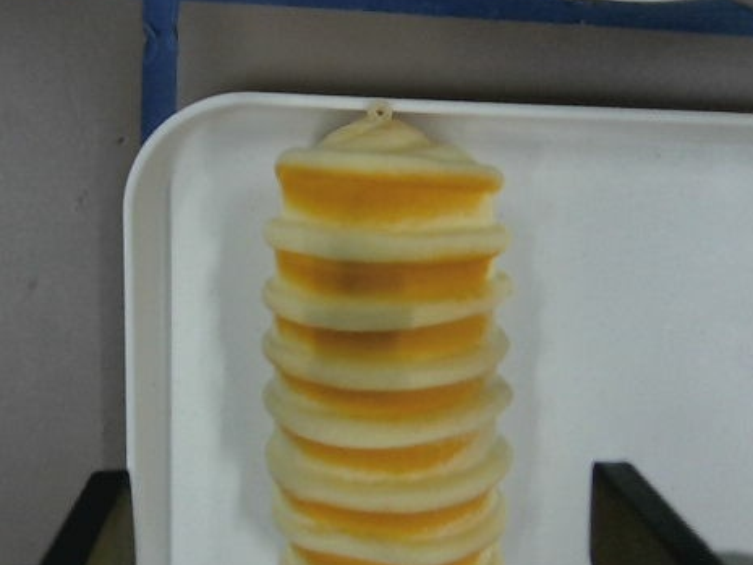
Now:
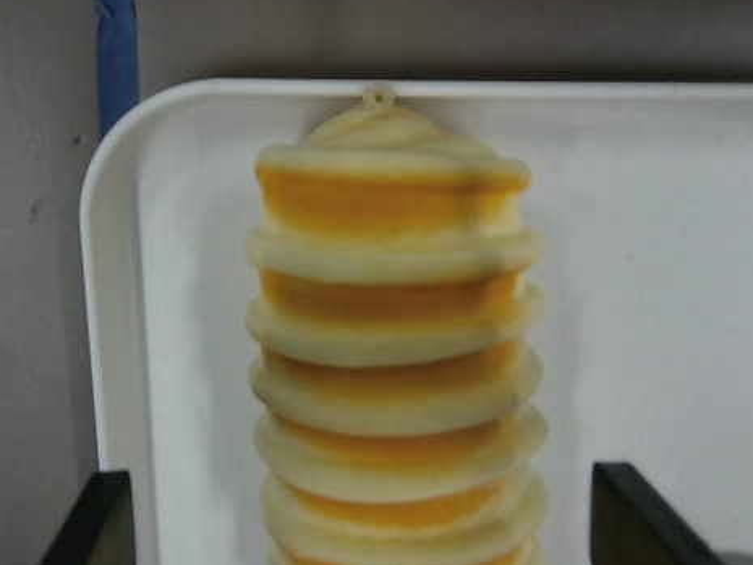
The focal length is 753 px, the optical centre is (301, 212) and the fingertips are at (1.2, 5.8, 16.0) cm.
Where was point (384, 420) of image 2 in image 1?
[377, 377]
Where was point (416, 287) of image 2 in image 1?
[408, 265]
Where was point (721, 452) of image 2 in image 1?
[661, 426]
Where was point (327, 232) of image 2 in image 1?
[336, 219]
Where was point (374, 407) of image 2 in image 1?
[369, 366]
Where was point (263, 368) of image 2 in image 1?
[275, 334]
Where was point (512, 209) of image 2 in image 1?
[487, 206]
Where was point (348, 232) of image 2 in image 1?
[354, 219]
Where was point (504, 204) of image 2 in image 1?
[480, 201]
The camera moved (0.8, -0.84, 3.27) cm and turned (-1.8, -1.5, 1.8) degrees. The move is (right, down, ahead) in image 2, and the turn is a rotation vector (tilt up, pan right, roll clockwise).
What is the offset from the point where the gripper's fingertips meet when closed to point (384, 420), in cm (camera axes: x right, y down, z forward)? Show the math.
Match in image 1: (377, 377)
Lens distortion: small
With the camera's turn undone = (377, 377) rotated by (1.8, 1.5, -1.8) degrees = (401, 350)
Disparity in y = 350 - 420 = -70 px
Pixels from centre = 350 - 212 = 138 px
Depth = (focal length * move down - pixels from centre * move ahead) / disparity = (753 * (-0.84) - 138 * 3.27) / (-70) = (-632.52 - 451.26) / (-70) = -1083.78 / (-70) = 15.5 cm
Right of the camera = (x - centre x) * depth / focal length = (384 - 301) * 15.5 / 753 = 1.7 cm
Down from the camera = (y - centre y) * depth / focal length = (420 - 212) * 15.5 / 753 = 4.3 cm
From the fingertips = (right, down, depth) - fingertips = (1.7, 4.3, 15.5) - (1.2, 5.8, 16.0) = (0.5, -1.5, -0.5) cm
Would closing now pinch that exact spot? maybe
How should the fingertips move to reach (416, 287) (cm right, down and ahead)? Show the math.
Match in image 1: (408, 265)
Lens distortion: small
With the camera's turn undone = (408, 265) rotated by (1.8, 1.5, -1.8) degrees = (429, 238)
Disparity in y = 238 - 287 = -49 px
Pixels from centre = 238 - 212 = 26 px
Depth = (focal length * move down - pixels from centre * move ahead) / disparity = (753 * (-0.84) - 26 * 3.27) / (-49) = (-632.52 - 85.02) / (-49) = -717.54 / (-49) = 14.6 cm
Right of the camera = (x - centre x) * depth / focal length = (416 - 301) * 14.6 / 753 = 2.2 cm
Down from the camera = (y - centre y) * depth / focal length = (287 - 212) * 14.6 / 753 = 1.5 cm
From the fingertips = (right, down, depth) - fingertips = (2.2, 1.5, 14.6) - (1.2, 5.8, 16.0) = (1.0, -4.3, -1.4) cm
Would closing now pinch that exact spot? no
